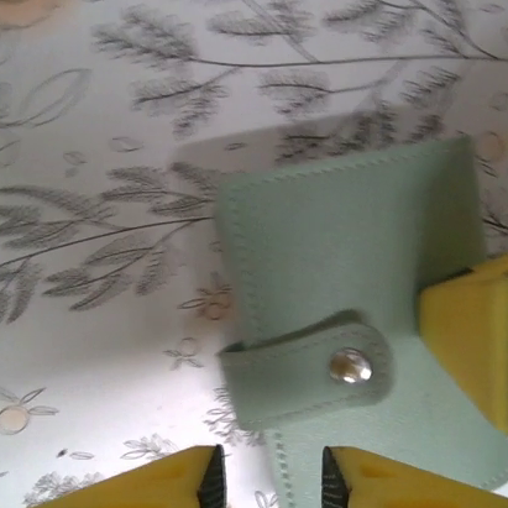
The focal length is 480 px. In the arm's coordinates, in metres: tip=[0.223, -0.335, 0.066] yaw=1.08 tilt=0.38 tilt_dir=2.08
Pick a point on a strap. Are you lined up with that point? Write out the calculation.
Strap: at (312, 372)
Spot straight below the gripper: (246, 406)
Offset right in the image ≈ 0.017 m
Offset up in the image ≈ 0.009 m
Image right, in the arm's axes = (cos(yaw), sin(yaw)) = (cos(1.08), sin(1.08)) = (0.471, 0.882)
Image up, in the arm's axes = (-sin(yaw), cos(yaw)) = (-0.882, 0.471)
Move = offset right × image right + offset up × image up = 0.017 × (0.471, 0.882) + 0.009 × (-0.882, 0.471) = (0.000, 0.019) m
Goal = tip + move = (0.223, -0.335) + (0.000, 0.019) = (0.223, -0.316) m
Length of the move = √(0.000² + 0.019²) = 0.019 m
Lined up (within 0.02 m)? 0.019 < 0.02, so yes
